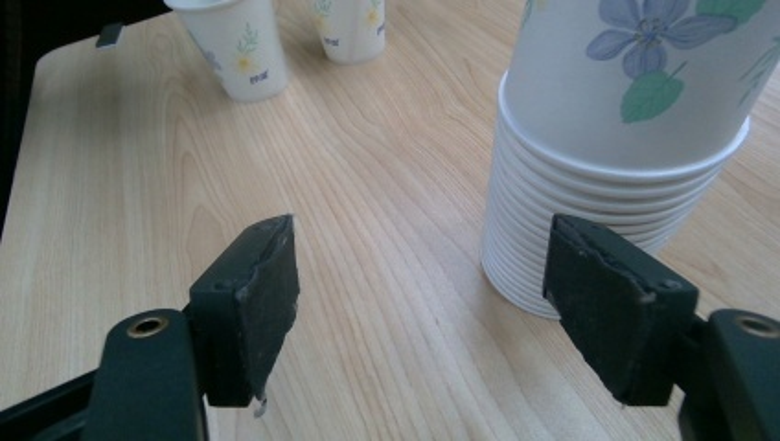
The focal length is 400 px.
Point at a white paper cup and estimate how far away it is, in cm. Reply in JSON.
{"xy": [348, 19], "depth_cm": 30.2}
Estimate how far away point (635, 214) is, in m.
0.120
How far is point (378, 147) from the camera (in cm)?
26.9
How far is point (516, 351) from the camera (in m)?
0.177
